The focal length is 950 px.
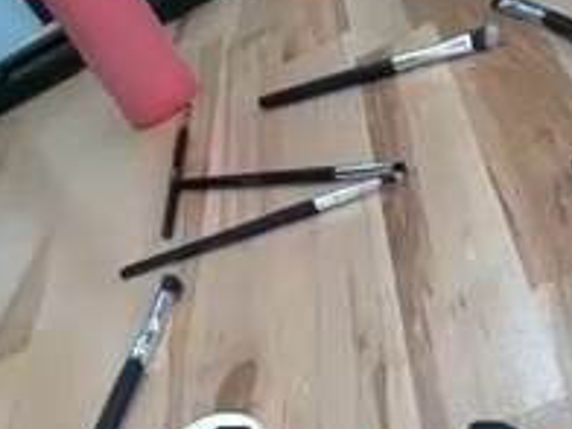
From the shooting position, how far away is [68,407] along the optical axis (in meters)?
0.388

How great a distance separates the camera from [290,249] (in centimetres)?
39.8

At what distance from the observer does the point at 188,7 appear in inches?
28.93

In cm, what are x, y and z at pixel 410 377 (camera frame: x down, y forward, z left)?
(5.3, 30.2, -4.0)

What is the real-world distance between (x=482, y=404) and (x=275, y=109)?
0.886 ft

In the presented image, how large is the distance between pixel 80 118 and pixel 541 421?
0.474 metres

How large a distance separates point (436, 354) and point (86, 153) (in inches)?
14.30

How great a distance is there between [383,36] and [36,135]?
29.1cm

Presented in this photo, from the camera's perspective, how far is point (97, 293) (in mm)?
453

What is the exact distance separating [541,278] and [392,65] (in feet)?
0.641

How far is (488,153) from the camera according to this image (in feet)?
1.250

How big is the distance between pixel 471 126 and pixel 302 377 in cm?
14.0

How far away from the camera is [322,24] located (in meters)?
0.575

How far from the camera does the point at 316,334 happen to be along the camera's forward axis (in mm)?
344

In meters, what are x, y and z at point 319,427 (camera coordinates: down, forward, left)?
(0.070, 0.304, -0.011)

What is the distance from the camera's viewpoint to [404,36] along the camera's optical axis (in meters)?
0.507

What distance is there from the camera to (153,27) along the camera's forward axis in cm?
57.1

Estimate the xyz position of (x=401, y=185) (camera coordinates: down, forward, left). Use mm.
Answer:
(-11, 394, -48)
